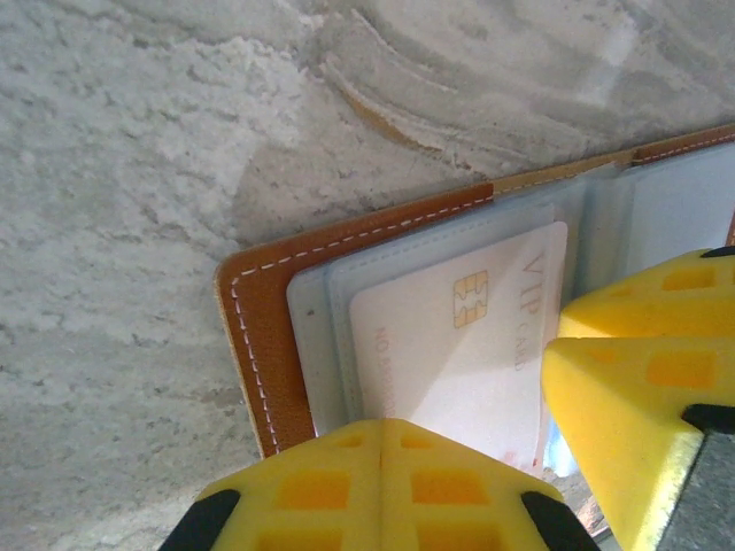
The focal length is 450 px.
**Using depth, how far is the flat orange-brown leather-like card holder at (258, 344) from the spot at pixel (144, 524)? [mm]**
Approximately 45 mm

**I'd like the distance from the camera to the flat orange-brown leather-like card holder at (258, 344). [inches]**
Approximately 3.1 in

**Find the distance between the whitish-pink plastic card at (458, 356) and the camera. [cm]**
Approximately 9.8 cm

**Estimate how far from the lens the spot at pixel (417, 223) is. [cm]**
Approximately 8.7 cm

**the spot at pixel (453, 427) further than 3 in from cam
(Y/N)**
Y

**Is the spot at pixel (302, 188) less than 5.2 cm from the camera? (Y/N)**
N

